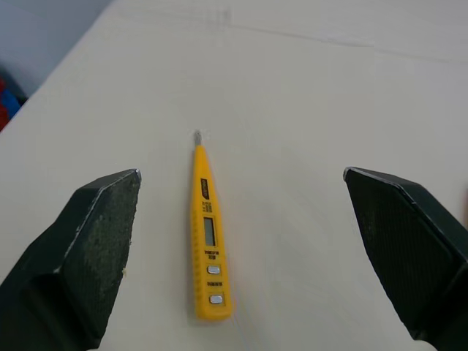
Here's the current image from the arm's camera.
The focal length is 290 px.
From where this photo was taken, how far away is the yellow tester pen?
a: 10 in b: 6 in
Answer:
b
